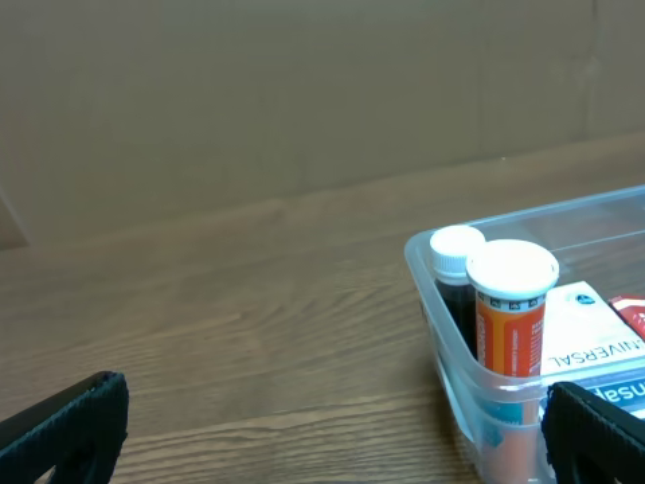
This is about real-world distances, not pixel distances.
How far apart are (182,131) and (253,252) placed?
0.665 ft

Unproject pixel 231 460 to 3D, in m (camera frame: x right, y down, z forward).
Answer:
(-0.057, 0.138, 0.276)

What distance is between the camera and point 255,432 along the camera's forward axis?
0.957 ft

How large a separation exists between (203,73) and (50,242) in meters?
0.342

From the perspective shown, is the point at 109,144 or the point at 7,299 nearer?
the point at 7,299

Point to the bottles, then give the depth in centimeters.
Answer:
(511, 308), 16.1 centimeters

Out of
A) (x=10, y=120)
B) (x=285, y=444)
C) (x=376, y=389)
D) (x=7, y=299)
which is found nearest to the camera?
(x=285, y=444)

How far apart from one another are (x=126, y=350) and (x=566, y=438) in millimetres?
385

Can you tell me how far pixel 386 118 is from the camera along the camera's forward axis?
58.2cm

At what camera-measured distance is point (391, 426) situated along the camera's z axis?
275 mm

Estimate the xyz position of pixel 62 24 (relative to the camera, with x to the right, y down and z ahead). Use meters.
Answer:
(-0.304, -0.254, 0.515)

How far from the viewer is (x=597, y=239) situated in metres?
0.285

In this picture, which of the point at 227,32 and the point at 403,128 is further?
the point at 403,128

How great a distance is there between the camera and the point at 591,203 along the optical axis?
271mm

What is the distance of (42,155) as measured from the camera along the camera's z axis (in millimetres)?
588

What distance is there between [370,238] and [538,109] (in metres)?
0.316

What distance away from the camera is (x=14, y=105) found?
1.823 ft

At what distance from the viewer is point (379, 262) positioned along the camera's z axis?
17.20 inches
